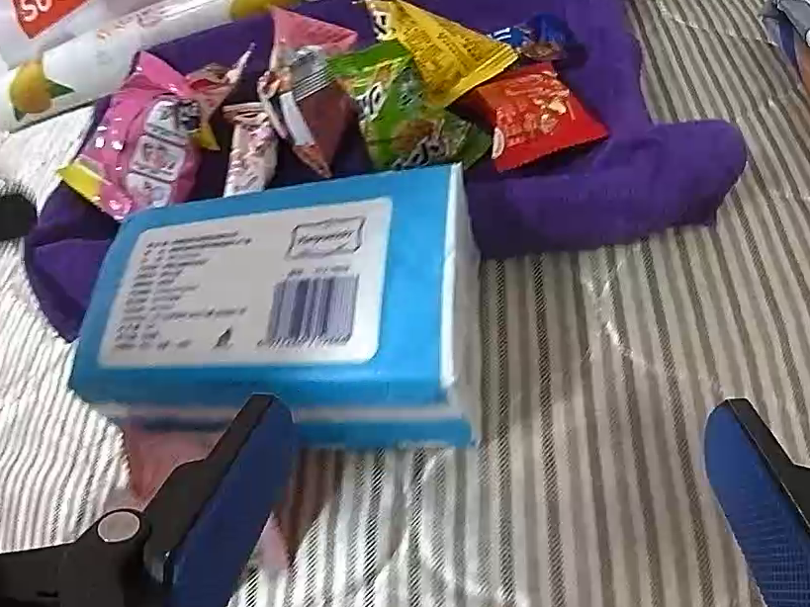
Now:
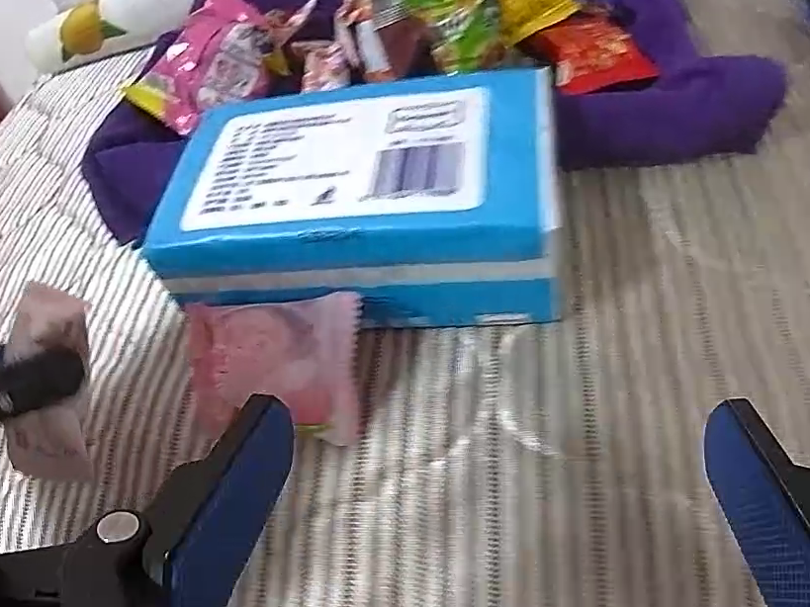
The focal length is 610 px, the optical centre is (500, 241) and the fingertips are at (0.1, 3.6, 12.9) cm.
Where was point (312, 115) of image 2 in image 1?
[216, 231]
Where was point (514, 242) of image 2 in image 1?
[414, 393]
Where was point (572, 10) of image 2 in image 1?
[510, 60]
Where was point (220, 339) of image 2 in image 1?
[150, 467]
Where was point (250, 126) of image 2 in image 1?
[159, 242]
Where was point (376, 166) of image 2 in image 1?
[273, 303]
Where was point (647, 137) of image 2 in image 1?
[583, 225]
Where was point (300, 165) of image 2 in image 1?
[201, 298]
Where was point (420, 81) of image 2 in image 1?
[328, 183]
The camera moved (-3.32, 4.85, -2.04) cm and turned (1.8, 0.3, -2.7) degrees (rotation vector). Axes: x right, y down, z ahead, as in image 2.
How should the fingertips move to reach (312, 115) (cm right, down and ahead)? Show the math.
In image 1: (216, 231)
Lens distortion: significant, but it mostly cancels in the depth
Without the rotation = (216, 231) rotated by (-1.8, -0.3, 2.7) degrees = (213, 237)
Shift in y = 237 - 115 = 122 px
Pixels from centre = 237 - 241 = -4 px
Depth = (focal length * move down - pixels from centre * move ahead) / shift = (610 * 4.85 - (-4) * (-2.04)) / 122 = (2958.5 - 8.16) / 122 = 2950.34 / 122 = 24.2 cm
Right of the camera: about -7.9 cm
Down from the camera: about -5.3 cm
Offset = (right, down, depth) - fingertips = (-7.9, -5.3, 24.2) - (0.1, 3.6, 12.9) = (-8.0, -8.9, 11.3) cm
Between the fingers? no
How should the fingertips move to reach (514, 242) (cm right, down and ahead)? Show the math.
In image 1: (414, 393)
Lens distortion: small
Without the rotation = (414, 393) rotated by (-1.8, -0.3, 2.7) degrees = (402, 409)
Shift in y = 409 - 242 = 167 px
Pixels from centre = 409 - 241 = 168 px
Depth = (focal length * move down - pixels from centre * move ahead) / shift = (610 * 4.85 - 168 * (-2.04)) / 167 = (2958.5 - (-342.72)) / 167 = 3301.22 / 167 = 19.8 cm
Right of the camera = (x - centre x) * depth / focal length = (514 - 500) * 19.8 / 610 = 0.5 cm
Down from the camera = (y - centre y) * depth / focal length = (242 - 241) * 19.8 / 610 = 0.0 cm
Offset = (right, down, depth) - fingertips = (0.5, 0.0, 19.8) - (0.1, 3.6, 12.9) = (0.4, -3.6, 6.9) cm
Between the fingers? no
